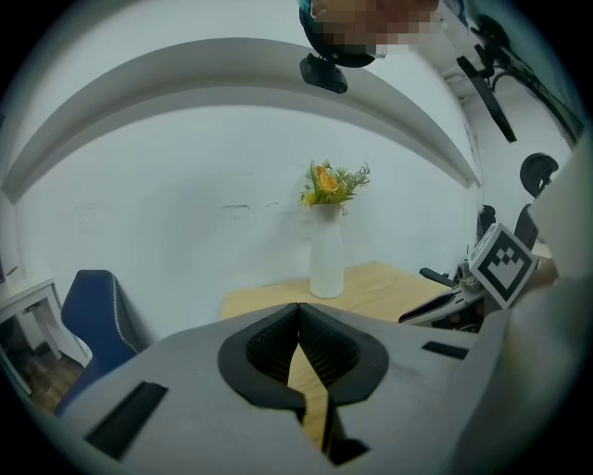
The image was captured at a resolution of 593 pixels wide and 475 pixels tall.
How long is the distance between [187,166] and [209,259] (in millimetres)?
303

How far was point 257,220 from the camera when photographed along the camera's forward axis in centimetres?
43.0

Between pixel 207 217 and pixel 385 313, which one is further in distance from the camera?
pixel 207 217

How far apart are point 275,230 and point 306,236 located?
10.8 centimetres

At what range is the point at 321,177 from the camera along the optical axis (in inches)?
10.62

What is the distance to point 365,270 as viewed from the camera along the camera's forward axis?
50.5 centimetres

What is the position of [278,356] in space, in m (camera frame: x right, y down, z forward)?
(-0.012, 0.082, 0.076)

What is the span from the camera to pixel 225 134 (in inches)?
14.55

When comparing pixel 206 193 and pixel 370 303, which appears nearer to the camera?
pixel 370 303

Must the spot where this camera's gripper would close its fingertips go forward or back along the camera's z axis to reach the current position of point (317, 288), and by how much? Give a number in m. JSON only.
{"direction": "forward", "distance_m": 0.240}

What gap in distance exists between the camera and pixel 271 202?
43.8cm

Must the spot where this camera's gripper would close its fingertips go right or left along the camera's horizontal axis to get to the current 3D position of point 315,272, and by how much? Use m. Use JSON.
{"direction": "right", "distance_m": 0.043}

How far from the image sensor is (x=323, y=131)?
466mm

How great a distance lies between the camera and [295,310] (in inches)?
3.84

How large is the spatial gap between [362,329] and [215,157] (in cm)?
51.4

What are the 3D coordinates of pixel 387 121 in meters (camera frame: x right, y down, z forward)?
(0.518, -0.641, 0.571)

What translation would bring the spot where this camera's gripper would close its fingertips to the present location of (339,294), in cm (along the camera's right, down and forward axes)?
(11.5, 11.4, 25.6)

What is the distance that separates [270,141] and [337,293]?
1.700ft

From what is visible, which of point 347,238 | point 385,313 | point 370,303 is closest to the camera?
point 385,313

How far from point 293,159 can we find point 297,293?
434mm

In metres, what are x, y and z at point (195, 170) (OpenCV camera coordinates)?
(-0.312, -0.201, 0.357)

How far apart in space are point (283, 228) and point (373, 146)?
0.576 m

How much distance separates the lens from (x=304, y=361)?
0.614 ft

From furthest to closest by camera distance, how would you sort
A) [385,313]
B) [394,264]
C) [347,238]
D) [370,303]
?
[394,264] → [347,238] → [370,303] → [385,313]

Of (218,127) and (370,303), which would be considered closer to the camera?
(370,303)

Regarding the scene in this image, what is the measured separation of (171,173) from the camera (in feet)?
1.094

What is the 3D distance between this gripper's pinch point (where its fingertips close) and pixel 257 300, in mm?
312
